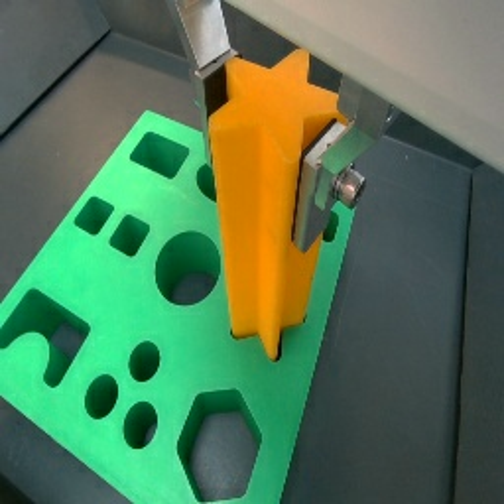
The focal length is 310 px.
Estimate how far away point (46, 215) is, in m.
0.332
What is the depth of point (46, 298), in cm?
24.6
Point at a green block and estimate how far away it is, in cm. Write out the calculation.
Location: (146, 363)
Edge pixels: (42, 252), (307, 390)
Size in the image = √((307 - 42)² + (390 - 252)²) = 299 px
True size ≈ 22.7 cm
Distance from the camera = focal length · true size / size in the image = 310 · 22.7 / 299 = 23.5 cm
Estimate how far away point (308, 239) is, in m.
0.136
